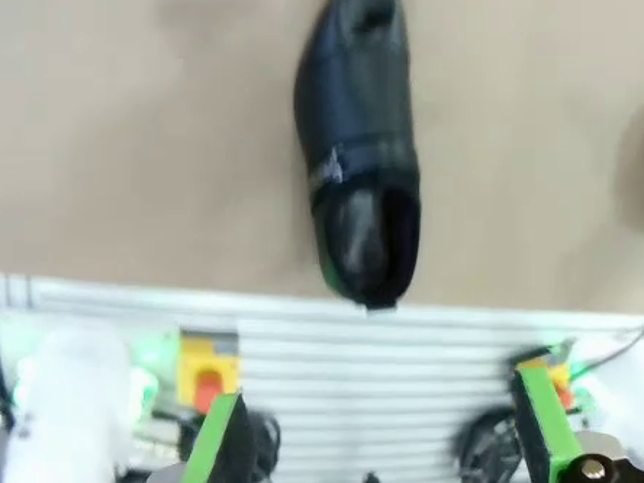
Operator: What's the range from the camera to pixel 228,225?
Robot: 45.6 cm
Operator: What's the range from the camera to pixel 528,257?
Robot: 52.8 cm
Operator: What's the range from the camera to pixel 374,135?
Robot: 37.5 cm
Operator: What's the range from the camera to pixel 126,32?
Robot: 38.1 cm
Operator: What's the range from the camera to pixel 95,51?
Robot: 38.1 cm
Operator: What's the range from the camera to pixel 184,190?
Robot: 43.7 cm
